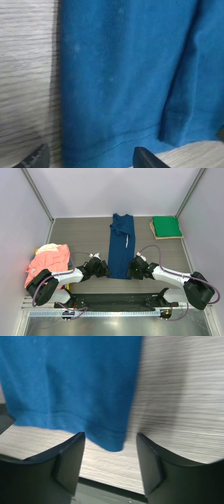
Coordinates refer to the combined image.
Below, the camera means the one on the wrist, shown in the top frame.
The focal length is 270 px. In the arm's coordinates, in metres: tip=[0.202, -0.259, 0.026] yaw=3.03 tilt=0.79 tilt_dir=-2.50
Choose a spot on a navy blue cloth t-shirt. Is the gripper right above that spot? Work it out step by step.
Navy blue cloth t-shirt: at (139, 57)
Where the gripper would land: (84, 147)
Gap right in the image ≈ 0.043 m
Gap up in the image ≈ 0.047 m
Image right, in the arm's axes = (cos(yaw), sin(yaw)) = (cos(3.03), sin(3.03)) = (-0.994, 0.111)
Image up, in the arm's axes = (-sin(yaw), cos(yaw)) = (-0.111, -0.994)
Move = gap right * image right + gap up * image up = 0.043 * (-0.994, 0.111) + 0.047 * (-0.111, -0.994) = (-0.048, -0.042) m
Goal = tip + move = (0.202, -0.259) + (-0.048, -0.042) = (0.154, -0.301) m
Length of the move = sqrt((-0.048)^2 + (-0.042)^2) = 0.064 m
Lined up (within 0.02 m)? 0.064 >= 0.02, so no
